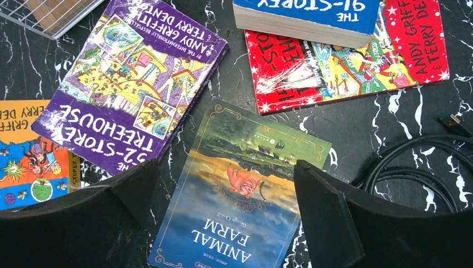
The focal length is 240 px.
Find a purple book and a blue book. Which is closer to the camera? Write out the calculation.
Purple book: pixel (128, 83), depth ~ 26.8 cm
Blue book: pixel (307, 14), depth ~ 22.2 cm
Depths: 22.2 < 26.8
Answer: blue book
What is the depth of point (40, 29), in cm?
31.0
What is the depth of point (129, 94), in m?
0.269
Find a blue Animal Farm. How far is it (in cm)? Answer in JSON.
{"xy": [240, 190], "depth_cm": 27.6}
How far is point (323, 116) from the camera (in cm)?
27.6
